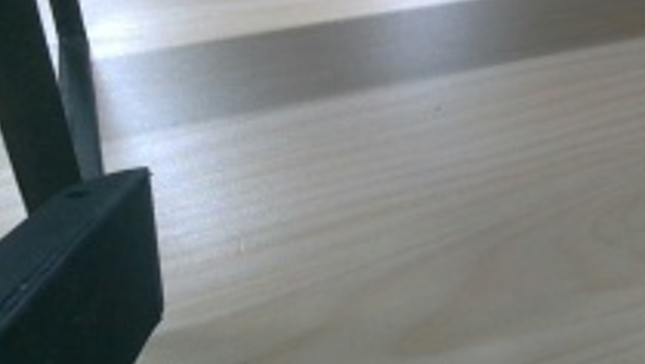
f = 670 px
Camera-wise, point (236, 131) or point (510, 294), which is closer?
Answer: point (510, 294)
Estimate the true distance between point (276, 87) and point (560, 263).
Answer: roughly 0.121 m
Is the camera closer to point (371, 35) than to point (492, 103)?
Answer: no
